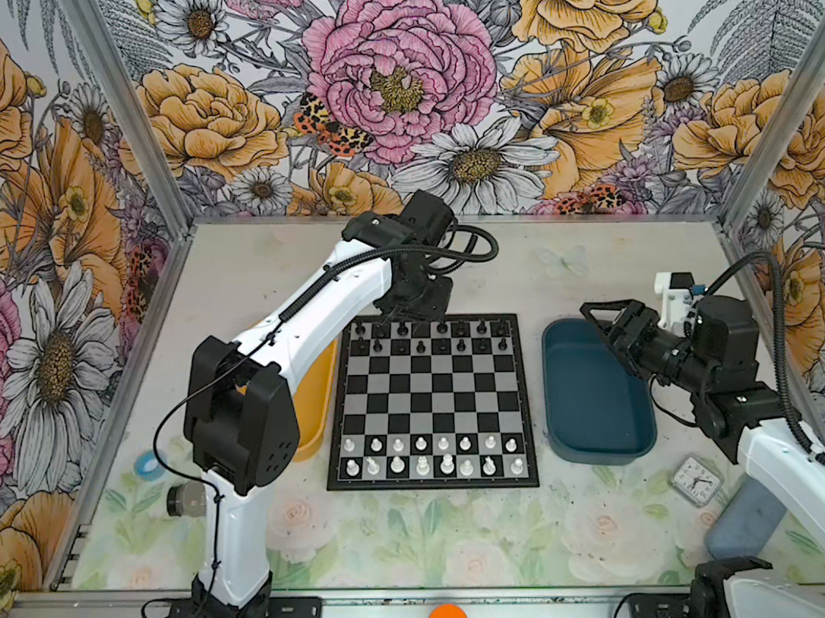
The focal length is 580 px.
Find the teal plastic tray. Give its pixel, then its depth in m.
(598, 411), 0.932 m
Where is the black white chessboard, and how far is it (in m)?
(430, 401), 0.947 m
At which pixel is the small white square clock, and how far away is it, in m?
(694, 479), 0.863 m
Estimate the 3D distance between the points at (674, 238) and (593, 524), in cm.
65.0
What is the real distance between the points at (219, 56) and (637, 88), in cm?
73.7
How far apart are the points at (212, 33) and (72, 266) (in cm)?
44.0
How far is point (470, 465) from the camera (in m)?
0.862
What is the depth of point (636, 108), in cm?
107.5
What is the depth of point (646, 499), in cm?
86.5
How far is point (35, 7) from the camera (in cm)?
82.5
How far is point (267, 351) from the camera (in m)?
0.520
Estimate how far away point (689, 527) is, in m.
0.840
